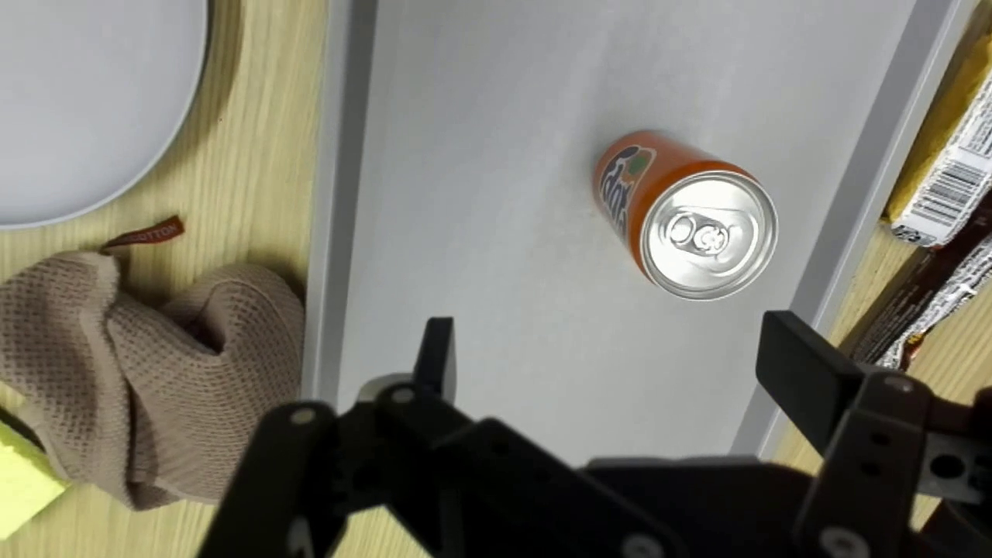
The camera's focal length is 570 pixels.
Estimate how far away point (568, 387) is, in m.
0.366
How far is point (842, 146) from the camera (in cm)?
31.2
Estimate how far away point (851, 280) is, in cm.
32.9
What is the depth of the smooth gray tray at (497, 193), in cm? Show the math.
Physical size: about 30.8 cm
Edge pixels: (312, 230), (869, 230)
Apparent size = 869 - 312 = 557 px
Depth = focal length * physical size / apparent size = 570 * 30.8 / 557 = 31.5 cm
